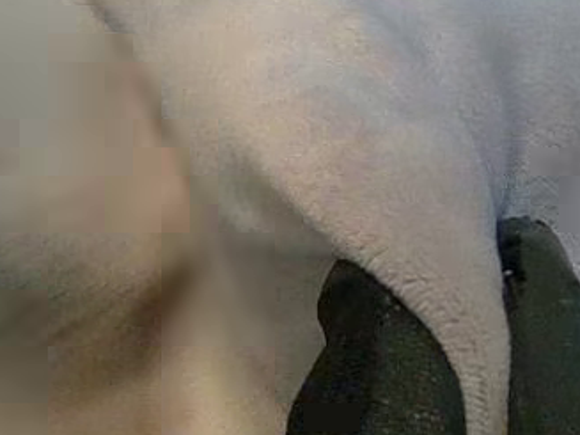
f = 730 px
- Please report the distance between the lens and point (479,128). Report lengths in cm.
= 9.6
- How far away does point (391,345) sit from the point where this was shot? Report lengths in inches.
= 2.5
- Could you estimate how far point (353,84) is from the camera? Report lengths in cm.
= 8.0
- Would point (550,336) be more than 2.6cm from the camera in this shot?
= Yes.
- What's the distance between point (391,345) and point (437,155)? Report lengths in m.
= 0.021
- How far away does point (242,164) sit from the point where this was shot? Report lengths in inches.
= 3.2
